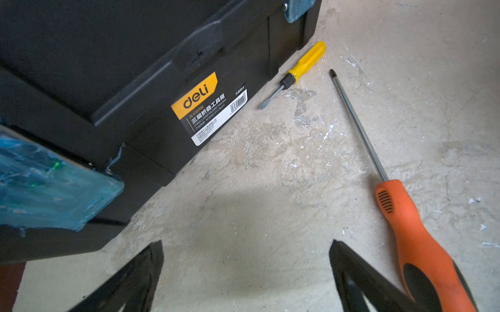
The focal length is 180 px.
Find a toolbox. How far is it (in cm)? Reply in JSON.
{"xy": [131, 77], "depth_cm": 11.0}
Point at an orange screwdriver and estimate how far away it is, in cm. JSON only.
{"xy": [435, 283], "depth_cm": 11.5}
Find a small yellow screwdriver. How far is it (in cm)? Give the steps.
Position in the image: (315, 53)
Edges: (259, 108), (325, 43)
Size in pixels = sqrt((325 - 259)^2 + (108 - 43)^2) = 93 px
Actual size: about 12.7 cm
Distance = focal length * actual size / size in pixels = 180 * 12.7 / 93 = 24.6 cm
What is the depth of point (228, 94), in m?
0.188
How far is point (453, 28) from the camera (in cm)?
23.2
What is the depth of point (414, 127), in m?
0.188
